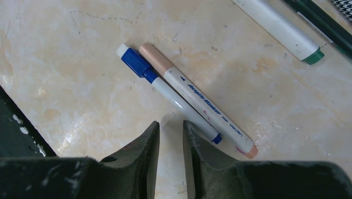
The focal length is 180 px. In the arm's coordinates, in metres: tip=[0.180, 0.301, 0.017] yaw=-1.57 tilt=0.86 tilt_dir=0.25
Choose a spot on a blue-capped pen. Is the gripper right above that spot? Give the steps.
Blue-capped pen: pixel (166, 89)
Going straight down, the gripper lands at: (173, 124)
Offset right in the image: about -0.004 m
Offset up in the image: about 0.030 m
Image right, in the arm's axes = (cos(yaw), sin(yaw)) = (cos(-1.57), sin(-1.57)) = (0.001, -1.000)
Image up, in the arm's axes = (-sin(yaw), cos(yaw)) = (1.000, 0.001)
Move = offset right * image right + offset up * image up = -0.004 * (0.001, -1.000) + 0.030 * (1.000, 0.001) = (0.030, 0.004) m
Target = tip + move = (0.180, 0.301) + (0.030, 0.004) = (0.210, 0.305) m
Length of the move = sqrt(0.030^2 + 0.004^2) = 0.030 m
Lined up (within 0.02 m)? 0.030 >= 0.02, so no
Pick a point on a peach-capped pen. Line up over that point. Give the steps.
Peach-capped pen: pixel (199, 99)
Going straight down, the gripper lands at: (173, 124)
Offset right in the image: about 0.023 m
Offset up in the image: about 0.022 m
Image right, in the arm's axes = (cos(yaw), sin(yaw)) = (cos(-1.57), sin(-1.57)) = (0.001, -1.000)
Image up, in the arm's axes = (-sin(yaw), cos(yaw)) = (1.000, 0.001)
Move = offset right * image right + offset up * image up = 0.023 * (0.001, -1.000) + 0.022 * (1.000, 0.001) = (0.022, -0.023) m
Target = tip + move = (0.180, 0.301) + (0.022, -0.023) = (0.202, 0.278) m
Length of the move = sqrt(0.022^2 + (-0.023)^2) = 0.032 m
Lined up before moving (within 0.02 m)? 0.032 >= 0.02, so no
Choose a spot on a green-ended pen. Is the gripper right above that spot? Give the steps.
Green-ended pen: pixel (277, 29)
Going straight down, the gripper lands at: (173, 124)
Offset right in the image: about 0.076 m
Offset up in the image: about 0.071 m
Image right, in the arm's axes = (cos(yaw), sin(yaw)) = (cos(-1.57), sin(-1.57)) = (0.001, -1.000)
Image up, in the arm's axes = (-sin(yaw), cos(yaw)) = (1.000, 0.001)
Move = offset right * image right + offset up * image up = 0.076 * (0.001, -1.000) + 0.071 * (1.000, 0.001) = (0.071, -0.076) m
Target = tip + move = (0.180, 0.301) + (0.071, -0.076) = (0.251, 0.225) m
Length of the move = sqrt(0.071^2 + (-0.076)^2) = 0.104 m
Lined up (within 0.02 m)? 0.104 >= 0.02, so no
